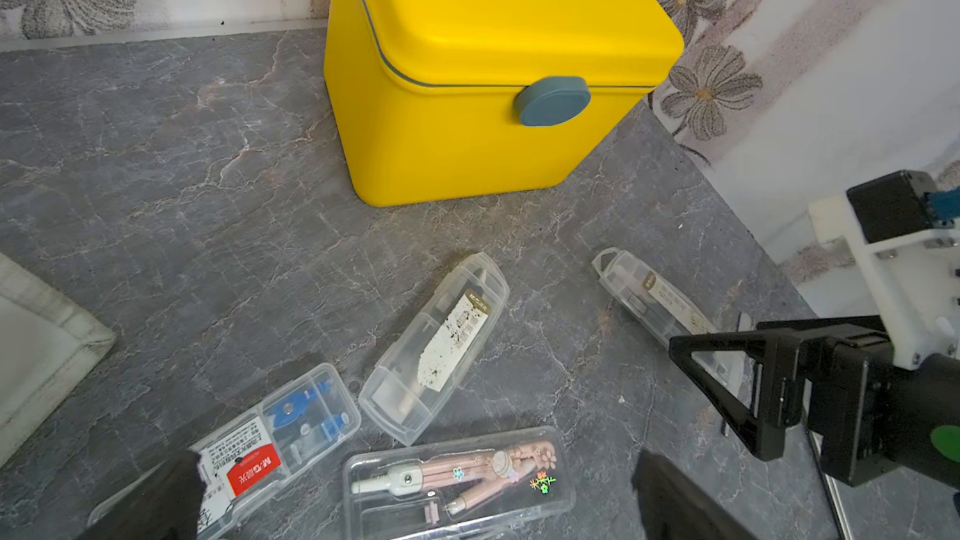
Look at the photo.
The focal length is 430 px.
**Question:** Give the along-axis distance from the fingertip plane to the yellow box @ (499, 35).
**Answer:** The yellow box @ (499, 35) is 17.3 centimeters ahead.

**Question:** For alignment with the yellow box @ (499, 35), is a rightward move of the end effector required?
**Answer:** yes

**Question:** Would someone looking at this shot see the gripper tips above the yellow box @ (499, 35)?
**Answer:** No.

